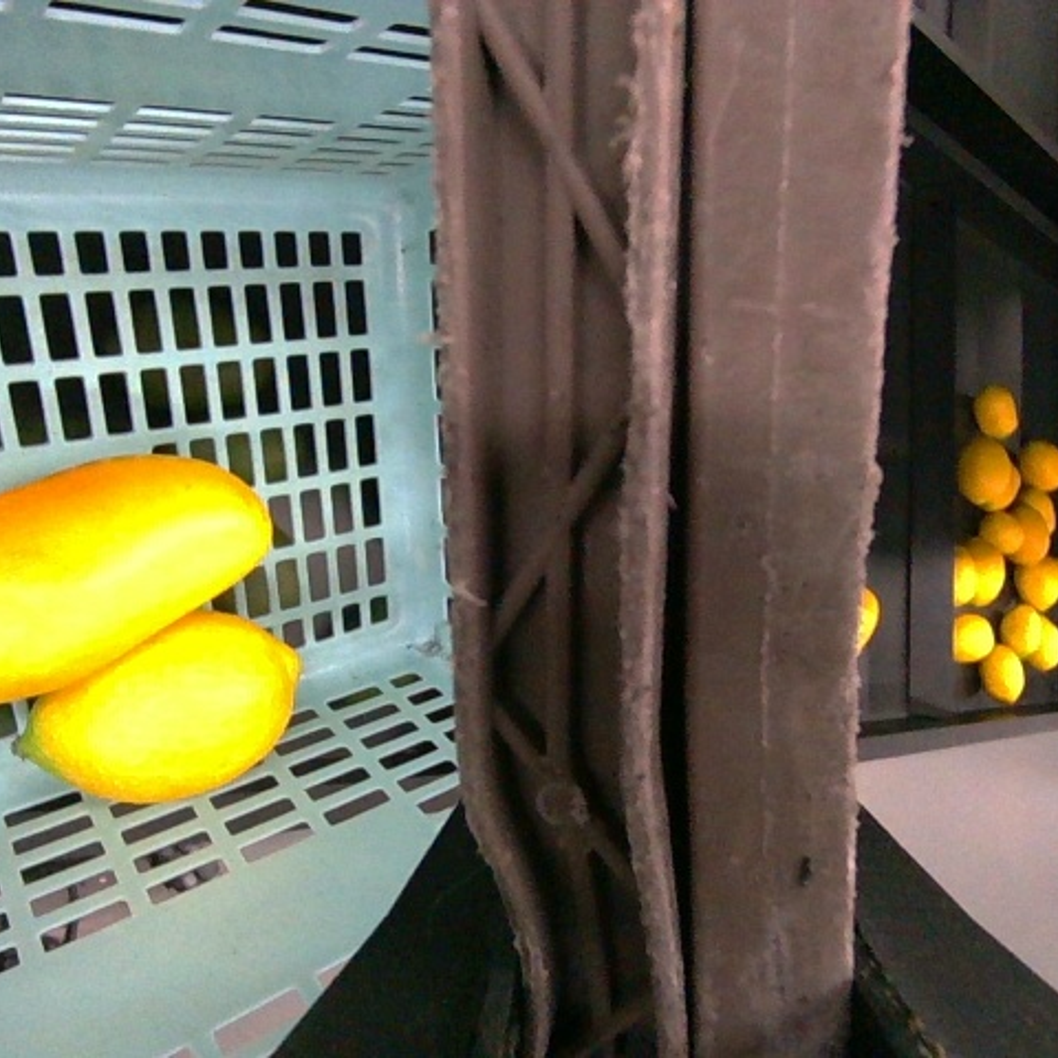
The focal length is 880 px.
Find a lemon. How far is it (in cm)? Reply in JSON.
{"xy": [173, 708], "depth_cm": 26.8}
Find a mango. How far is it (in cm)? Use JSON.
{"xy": [49, 580], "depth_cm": 24.1}
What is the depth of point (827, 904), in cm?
6.6
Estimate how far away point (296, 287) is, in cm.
32.4
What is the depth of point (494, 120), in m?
0.07
